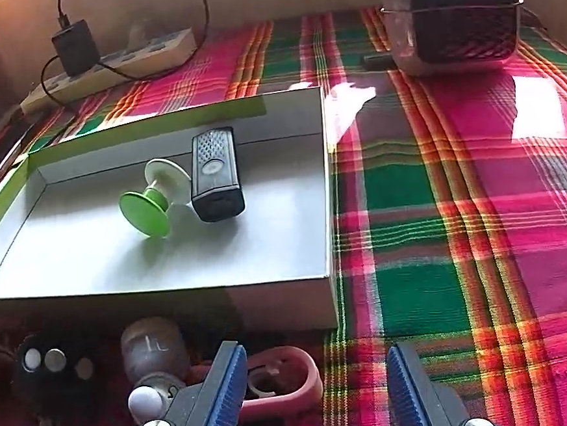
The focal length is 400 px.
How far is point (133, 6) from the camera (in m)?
0.447
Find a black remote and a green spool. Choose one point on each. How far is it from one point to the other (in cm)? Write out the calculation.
Black remote: pixel (214, 174), depth ≈ 20.7 cm
Green spool: pixel (151, 199), depth ≈ 20.1 cm
Offset in the image plane ≈ 3.7 cm
Depth offset = 20.7 − 20.1 = 0.6 cm
Distance = √(offset in the image plane² + depth offset²) = √(3.7² + 0.6²) = 3.7 cm
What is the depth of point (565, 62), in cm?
31.1
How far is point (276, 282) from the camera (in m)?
0.139
